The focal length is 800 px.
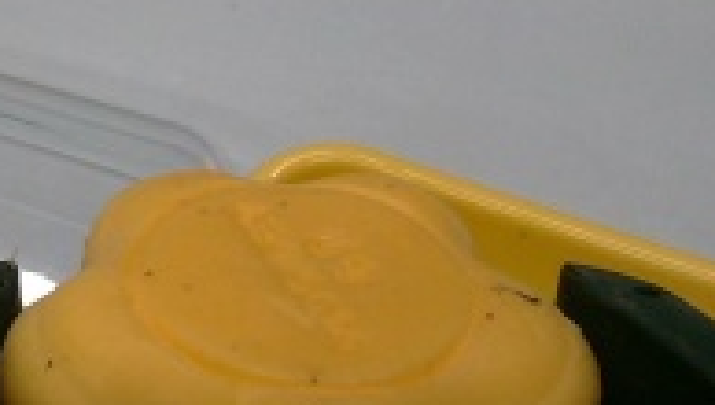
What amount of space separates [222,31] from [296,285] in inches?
7.26

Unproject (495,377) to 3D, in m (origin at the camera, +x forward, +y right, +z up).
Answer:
(0.076, 0.012, -0.016)

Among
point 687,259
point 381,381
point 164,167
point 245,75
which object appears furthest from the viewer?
point 245,75

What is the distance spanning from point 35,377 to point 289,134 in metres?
0.157

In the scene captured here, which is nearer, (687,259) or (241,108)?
(687,259)

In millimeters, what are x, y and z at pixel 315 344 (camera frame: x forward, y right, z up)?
(73, -4, -13)

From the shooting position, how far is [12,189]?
206 millimetres

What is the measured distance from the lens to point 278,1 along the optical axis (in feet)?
0.844

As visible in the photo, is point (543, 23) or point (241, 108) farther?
point (543, 23)

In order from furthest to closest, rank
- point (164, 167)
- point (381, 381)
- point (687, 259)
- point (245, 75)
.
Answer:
point (245, 75), point (164, 167), point (687, 259), point (381, 381)

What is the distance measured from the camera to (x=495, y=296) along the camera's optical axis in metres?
0.083

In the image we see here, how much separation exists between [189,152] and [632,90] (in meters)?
0.123

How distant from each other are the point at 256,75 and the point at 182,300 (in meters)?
0.170

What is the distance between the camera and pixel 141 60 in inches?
9.40

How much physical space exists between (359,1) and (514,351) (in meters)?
0.196

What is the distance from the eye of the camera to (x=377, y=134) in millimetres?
226

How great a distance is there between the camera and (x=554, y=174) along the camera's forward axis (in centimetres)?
22.1

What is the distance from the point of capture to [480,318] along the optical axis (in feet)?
0.262

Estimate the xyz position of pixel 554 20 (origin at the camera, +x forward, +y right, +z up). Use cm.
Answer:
(25.7, 5.6, 5.3)

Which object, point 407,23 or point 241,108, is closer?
point 241,108

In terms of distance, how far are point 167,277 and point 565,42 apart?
0.652 ft

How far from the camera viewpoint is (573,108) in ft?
0.772

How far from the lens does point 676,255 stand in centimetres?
16.2
